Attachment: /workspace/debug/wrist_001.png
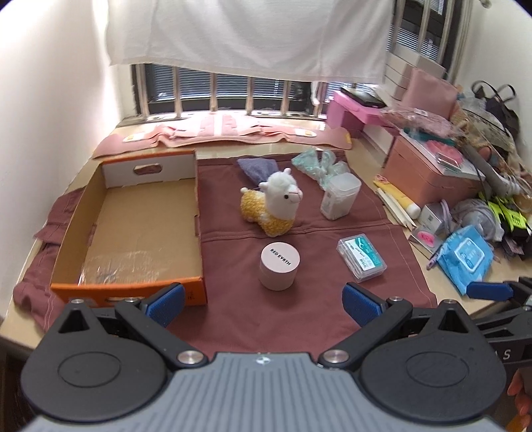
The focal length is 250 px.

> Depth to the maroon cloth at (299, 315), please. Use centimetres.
33.0
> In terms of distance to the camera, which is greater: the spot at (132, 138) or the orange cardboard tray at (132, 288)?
spot at (132, 138)
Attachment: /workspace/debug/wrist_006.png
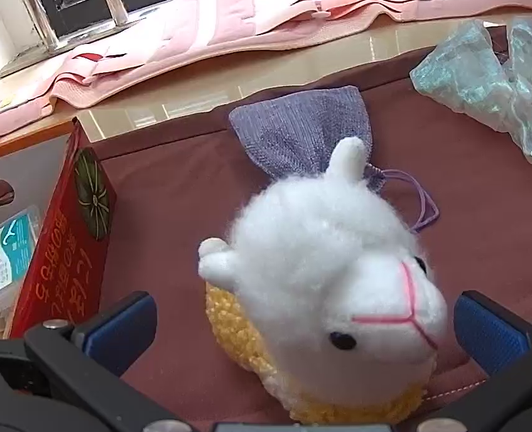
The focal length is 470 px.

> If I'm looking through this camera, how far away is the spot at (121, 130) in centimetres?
41.3
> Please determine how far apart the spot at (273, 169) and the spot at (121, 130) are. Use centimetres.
20.6
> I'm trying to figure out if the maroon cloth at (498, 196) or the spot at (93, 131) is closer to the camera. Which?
maroon cloth at (498, 196)
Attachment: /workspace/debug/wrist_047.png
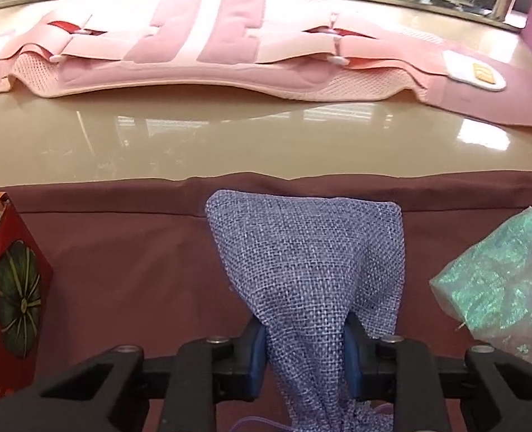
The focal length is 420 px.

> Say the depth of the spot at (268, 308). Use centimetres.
13.5
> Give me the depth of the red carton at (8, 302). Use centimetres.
17.0
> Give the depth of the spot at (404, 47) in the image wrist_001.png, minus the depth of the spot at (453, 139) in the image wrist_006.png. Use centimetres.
33.6
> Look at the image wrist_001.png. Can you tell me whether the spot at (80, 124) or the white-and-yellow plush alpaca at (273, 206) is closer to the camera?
white-and-yellow plush alpaca at (273, 206)
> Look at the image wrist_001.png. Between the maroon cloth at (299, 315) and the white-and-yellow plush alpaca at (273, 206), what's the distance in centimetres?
16.7
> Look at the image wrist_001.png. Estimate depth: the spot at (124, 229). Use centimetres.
40.9
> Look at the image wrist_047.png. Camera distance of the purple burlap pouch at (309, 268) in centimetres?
13.9
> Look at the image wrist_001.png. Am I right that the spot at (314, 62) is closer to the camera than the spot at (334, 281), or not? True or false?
False.
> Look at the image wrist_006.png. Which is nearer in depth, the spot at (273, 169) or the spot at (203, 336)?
spot at (203, 336)
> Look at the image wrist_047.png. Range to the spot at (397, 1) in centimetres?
45.1
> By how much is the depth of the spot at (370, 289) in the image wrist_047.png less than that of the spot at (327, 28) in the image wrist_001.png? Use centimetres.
44.3
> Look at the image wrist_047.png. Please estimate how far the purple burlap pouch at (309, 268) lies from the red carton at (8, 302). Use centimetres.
14.4
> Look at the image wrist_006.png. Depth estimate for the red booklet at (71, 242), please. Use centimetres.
24.2
